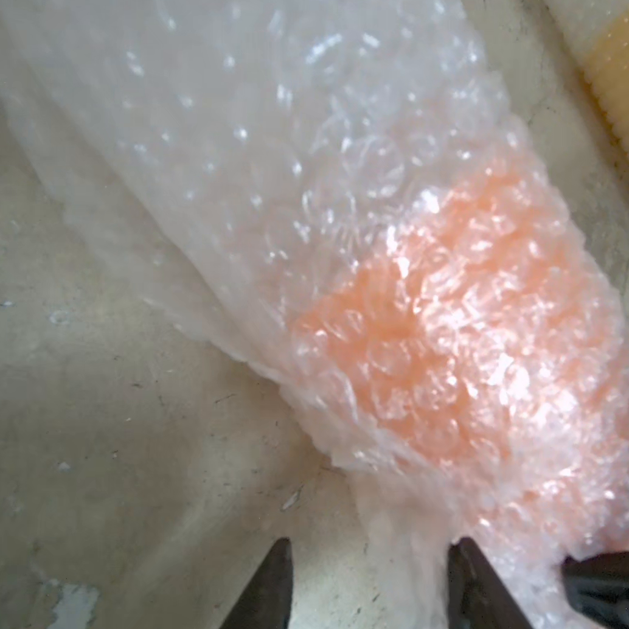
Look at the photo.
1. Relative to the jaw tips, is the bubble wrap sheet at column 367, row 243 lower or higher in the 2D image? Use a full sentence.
The bubble wrap sheet at column 367, row 243 is higher in the 2D image.
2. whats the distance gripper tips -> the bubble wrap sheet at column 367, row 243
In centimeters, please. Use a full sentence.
Measured at the fingertips, my distance to the bubble wrap sheet at column 367, row 243 is 6.9cm.
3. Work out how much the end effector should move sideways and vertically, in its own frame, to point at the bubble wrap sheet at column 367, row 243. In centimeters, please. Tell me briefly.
Move 0.2cm to the left and 6.4cm up.
